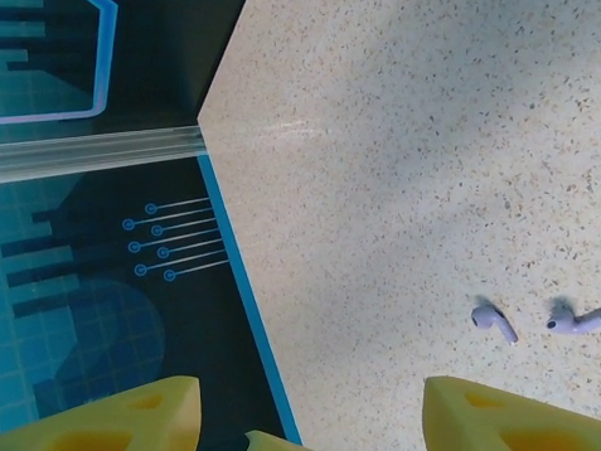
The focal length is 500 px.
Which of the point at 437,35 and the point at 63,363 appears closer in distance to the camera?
the point at 437,35

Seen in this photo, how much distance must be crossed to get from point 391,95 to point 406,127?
3.0 centimetres

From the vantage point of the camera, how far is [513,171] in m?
0.302

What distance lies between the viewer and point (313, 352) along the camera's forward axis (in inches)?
22.94

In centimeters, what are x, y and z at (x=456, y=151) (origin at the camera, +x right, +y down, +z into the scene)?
(10.8, -5.1, 33.7)

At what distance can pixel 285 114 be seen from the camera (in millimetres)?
533

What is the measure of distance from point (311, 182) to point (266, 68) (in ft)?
0.477

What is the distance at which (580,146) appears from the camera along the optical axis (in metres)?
0.262

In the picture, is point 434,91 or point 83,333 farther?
point 83,333

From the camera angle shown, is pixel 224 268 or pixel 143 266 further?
pixel 224 268

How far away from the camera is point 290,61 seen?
50.5 centimetres

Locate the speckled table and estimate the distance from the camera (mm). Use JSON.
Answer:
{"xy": [431, 98], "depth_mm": 348}

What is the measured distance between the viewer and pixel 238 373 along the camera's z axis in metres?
0.744

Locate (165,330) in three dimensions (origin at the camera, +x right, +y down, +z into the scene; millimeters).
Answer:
(-196, 153, 724)

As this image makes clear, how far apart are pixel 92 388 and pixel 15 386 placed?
0.091 metres

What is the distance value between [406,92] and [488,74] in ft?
0.245

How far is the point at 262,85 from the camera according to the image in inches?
22.34

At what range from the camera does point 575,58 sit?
0.836 ft
